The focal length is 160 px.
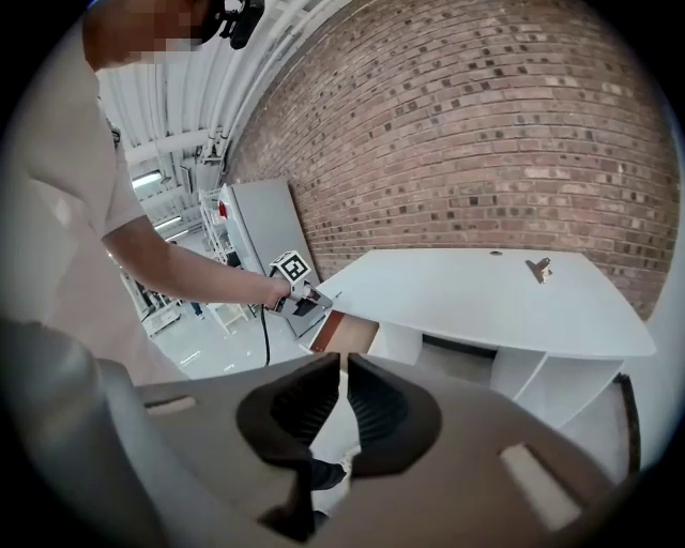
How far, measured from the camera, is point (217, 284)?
0.927ft

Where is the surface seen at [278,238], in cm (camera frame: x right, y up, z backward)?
(-56.8, 30.9, -136.3)

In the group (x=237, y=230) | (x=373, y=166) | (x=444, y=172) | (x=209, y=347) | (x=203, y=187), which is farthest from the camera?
(x=203, y=187)

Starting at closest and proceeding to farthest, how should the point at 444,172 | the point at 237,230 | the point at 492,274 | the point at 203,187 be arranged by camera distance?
the point at 492,274, the point at 444,172, the point at 237,230, the point at 203,187

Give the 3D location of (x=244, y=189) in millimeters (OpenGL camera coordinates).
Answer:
(-784, 663, -1094)

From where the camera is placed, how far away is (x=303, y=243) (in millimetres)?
1557

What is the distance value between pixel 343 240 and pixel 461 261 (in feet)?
2.953

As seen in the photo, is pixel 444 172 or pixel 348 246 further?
pixel 348 246

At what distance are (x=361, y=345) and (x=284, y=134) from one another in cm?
179.1

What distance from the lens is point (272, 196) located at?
1.275 metres

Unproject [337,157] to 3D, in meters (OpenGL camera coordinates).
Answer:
(-0.036, 0.799, -0.985)

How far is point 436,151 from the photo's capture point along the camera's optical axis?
0.617 meters

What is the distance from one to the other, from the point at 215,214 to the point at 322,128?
1952 millimetres

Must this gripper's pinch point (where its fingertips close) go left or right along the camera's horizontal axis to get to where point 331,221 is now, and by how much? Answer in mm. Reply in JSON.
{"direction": "left", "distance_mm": 90}

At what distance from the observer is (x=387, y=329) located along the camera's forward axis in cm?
60.2

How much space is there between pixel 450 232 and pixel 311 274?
1290mm

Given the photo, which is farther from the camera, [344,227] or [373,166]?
[344,227]

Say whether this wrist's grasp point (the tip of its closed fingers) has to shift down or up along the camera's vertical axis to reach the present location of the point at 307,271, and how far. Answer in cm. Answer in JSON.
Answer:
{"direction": "up", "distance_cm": 5.7}

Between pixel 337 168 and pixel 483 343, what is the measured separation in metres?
1.220

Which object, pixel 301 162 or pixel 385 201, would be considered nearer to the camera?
pixel 385 201

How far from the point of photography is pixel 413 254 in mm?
846

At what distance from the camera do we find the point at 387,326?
0.602 meters

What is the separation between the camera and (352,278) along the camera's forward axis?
2.537ft

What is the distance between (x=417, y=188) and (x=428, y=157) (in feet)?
0.561

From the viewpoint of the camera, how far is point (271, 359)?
1.386 metres

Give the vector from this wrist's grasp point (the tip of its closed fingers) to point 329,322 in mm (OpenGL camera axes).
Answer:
(-62, -197, -684)

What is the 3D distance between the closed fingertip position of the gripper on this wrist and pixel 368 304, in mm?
454
